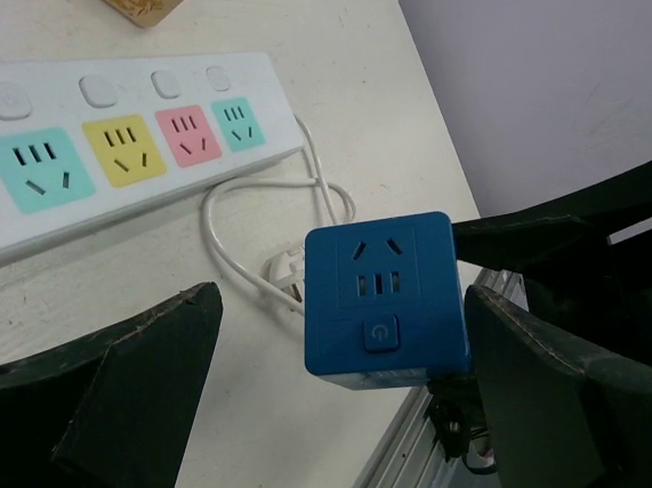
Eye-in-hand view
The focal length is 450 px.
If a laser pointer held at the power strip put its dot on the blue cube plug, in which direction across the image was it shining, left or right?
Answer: right
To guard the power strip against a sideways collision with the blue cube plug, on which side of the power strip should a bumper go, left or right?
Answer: right
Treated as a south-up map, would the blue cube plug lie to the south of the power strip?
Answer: no
